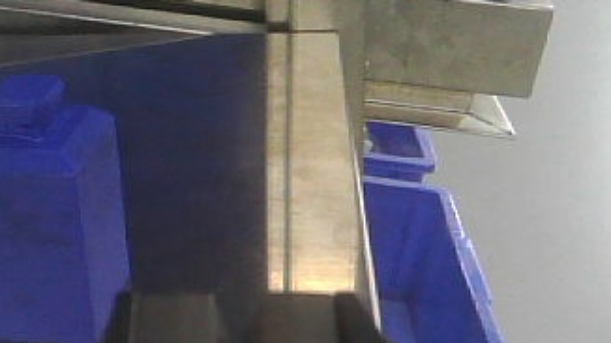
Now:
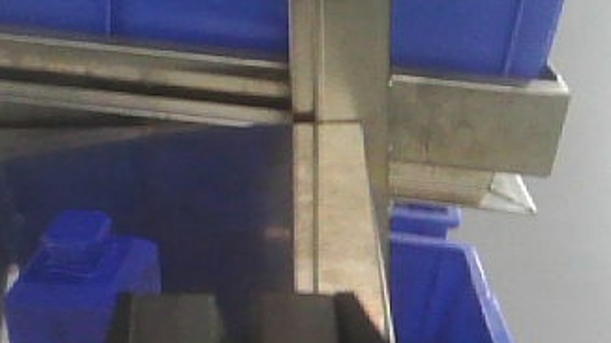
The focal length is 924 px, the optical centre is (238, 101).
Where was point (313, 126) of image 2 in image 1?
[288, 35]
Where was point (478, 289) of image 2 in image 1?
[453, 232]
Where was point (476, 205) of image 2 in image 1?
[454, 127]
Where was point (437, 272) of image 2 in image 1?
[412, 216]
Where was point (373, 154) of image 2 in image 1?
[350, 65]
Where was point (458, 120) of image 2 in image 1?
[438, 35]
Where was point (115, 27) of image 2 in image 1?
out of view
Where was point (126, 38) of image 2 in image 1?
out of view
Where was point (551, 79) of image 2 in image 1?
out of view
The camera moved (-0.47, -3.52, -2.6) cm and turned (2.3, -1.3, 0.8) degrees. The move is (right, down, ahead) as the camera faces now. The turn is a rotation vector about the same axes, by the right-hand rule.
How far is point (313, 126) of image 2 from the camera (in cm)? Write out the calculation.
In image 1: (288, 35)
Lens distortion: small
Without the rotation = (288, 35) rotated by (-2.3, 1.3, -0.8) degrees = (308, 71)
Parallax in y = 71 - 126 = -55 px
Pixels from centre = 71 - 101 = -30 px
Depth = (focal length * move down - pixels from centre * move ahead) / parallax = (924 * (-3.52) - (-30) * (-2.6)) / (-55) = (-3252.48 - 78) / (-55) = -3330.48 / (-55) = 60.6 cm
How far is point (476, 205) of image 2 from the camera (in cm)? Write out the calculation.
In image 1: (454, 127)
Lens distortion: small
Without the rotation = (454, 127) rotated by (-2.3, 1.3, -0.8) degrees = (477, 161)
Parallax in y = 161 - 205 = -44 px
Pixels from centre = 161 - 101 = 60 px
Depth = (focal length * move down - pixels from centre * move ahead) / parallax = (924 * (-3.52) - 60 * (-2.6)) / (-44) = (-3252.48 - (-156)) / (-44) = -3096.48 / (-44) = 70.4 cm
